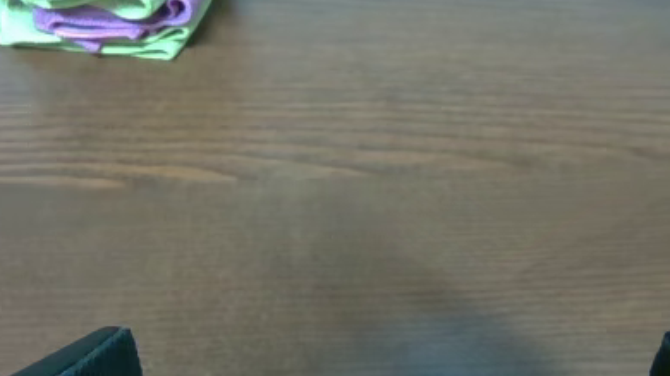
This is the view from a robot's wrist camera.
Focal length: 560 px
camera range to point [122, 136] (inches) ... 14
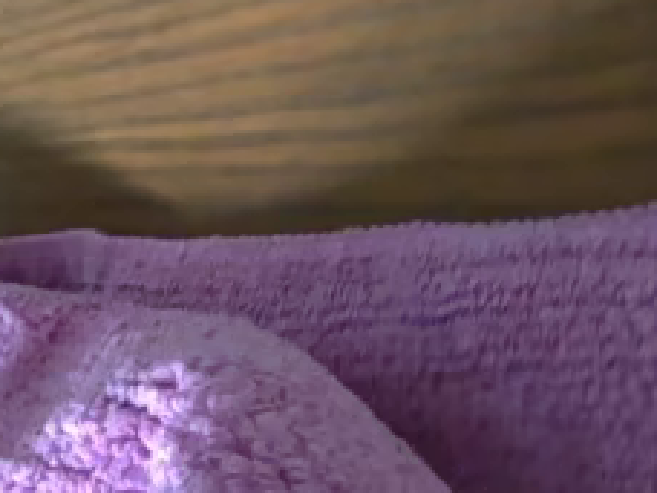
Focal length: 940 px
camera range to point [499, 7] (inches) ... 6
